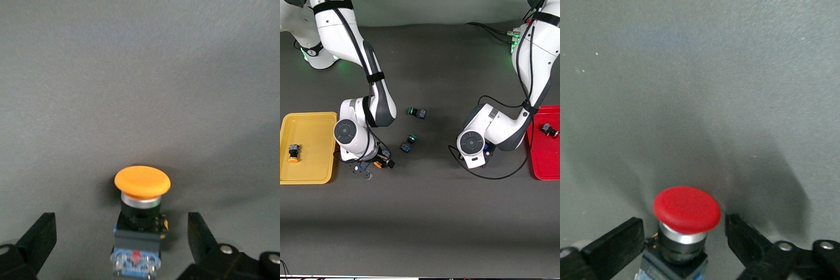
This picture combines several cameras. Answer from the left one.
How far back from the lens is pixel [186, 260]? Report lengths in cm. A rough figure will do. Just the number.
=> 20
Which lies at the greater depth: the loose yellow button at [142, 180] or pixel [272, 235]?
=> pixel [272, 235]
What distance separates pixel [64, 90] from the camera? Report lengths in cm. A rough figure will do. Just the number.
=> 17
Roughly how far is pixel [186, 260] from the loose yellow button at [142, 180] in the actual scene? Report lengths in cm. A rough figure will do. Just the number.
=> 9
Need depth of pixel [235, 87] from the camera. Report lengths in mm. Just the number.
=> 163
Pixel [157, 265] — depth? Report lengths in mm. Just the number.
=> 165
